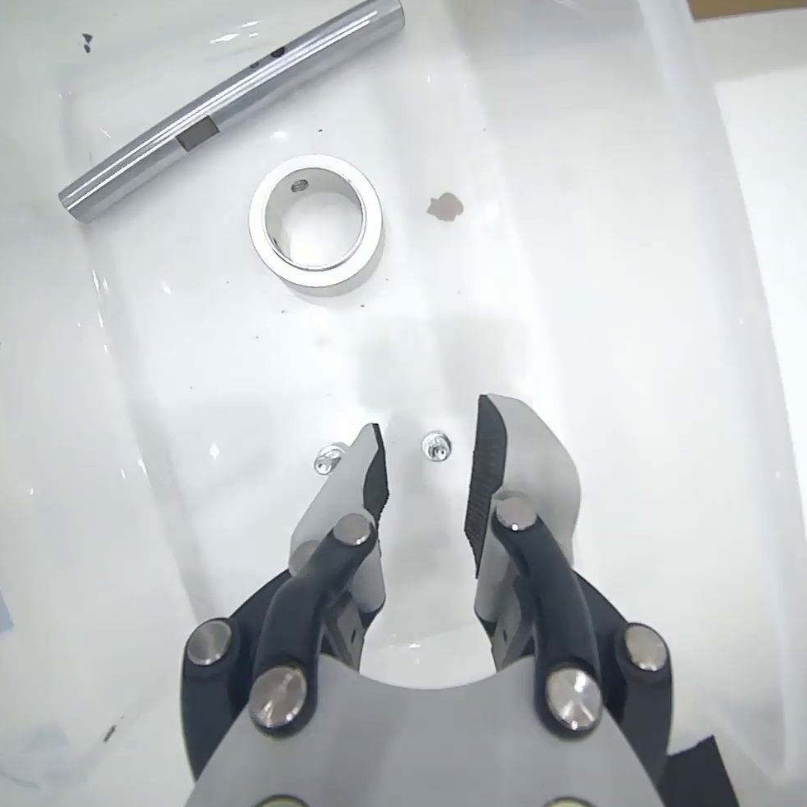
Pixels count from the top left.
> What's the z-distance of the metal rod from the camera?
151 millimetres
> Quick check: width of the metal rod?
15 millimetres
